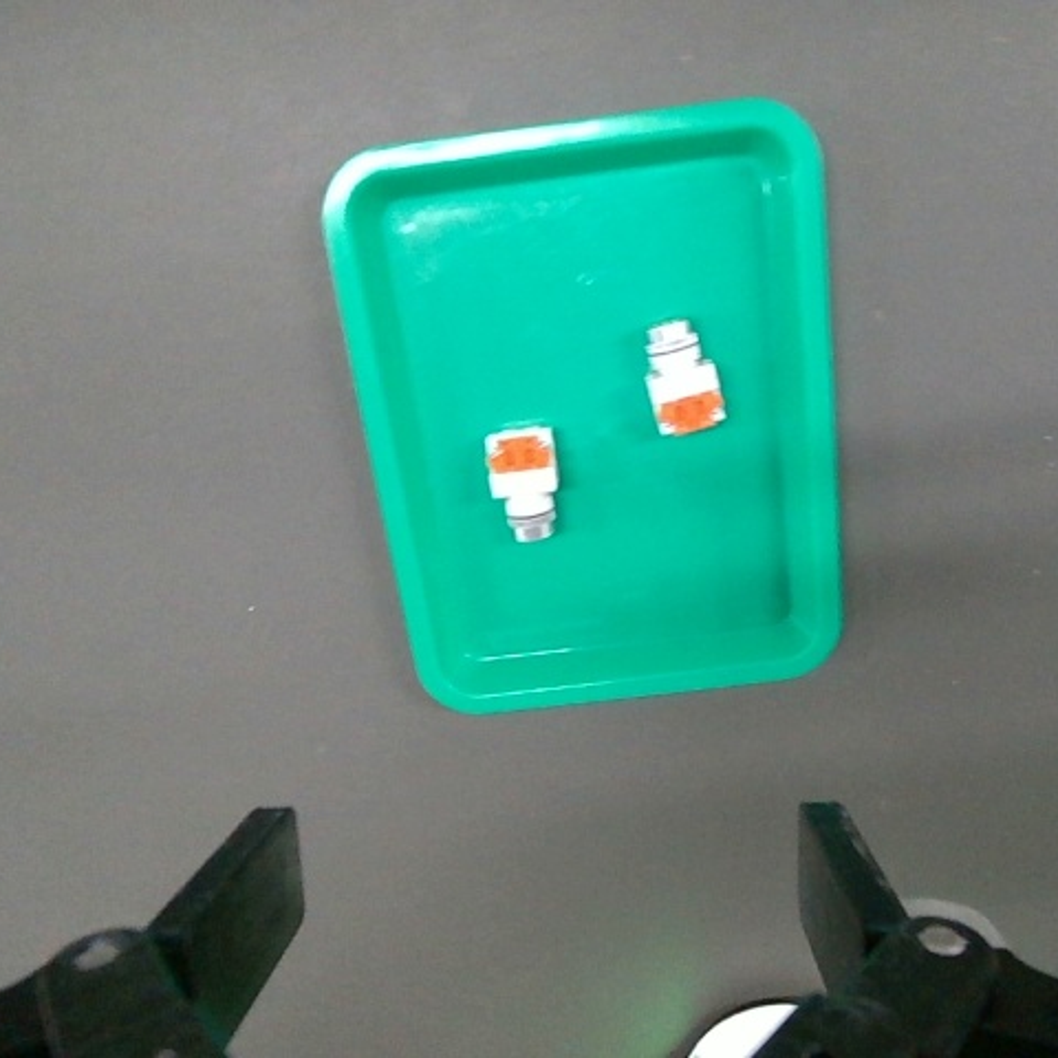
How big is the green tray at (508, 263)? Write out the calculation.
Physical size: about 33.1 cm
Opposite edges: (563, 125), (638, 695)
Apparent size = sqrt((638 - 563)^2 + (695 - 125)^2) = 575 px
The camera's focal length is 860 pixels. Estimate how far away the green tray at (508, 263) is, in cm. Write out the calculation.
Distance = focal length * physical size / apparent size = 860 * 33.1 / 575 = 49.5 cm
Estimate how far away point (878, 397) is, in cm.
50.8
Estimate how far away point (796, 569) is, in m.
0.53
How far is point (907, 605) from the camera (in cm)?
54.9
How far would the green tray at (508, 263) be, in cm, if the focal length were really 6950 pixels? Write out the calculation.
Distance = focal length * physical size / apparent size = 6950 * 33.1 / 575 = 400.1 cm
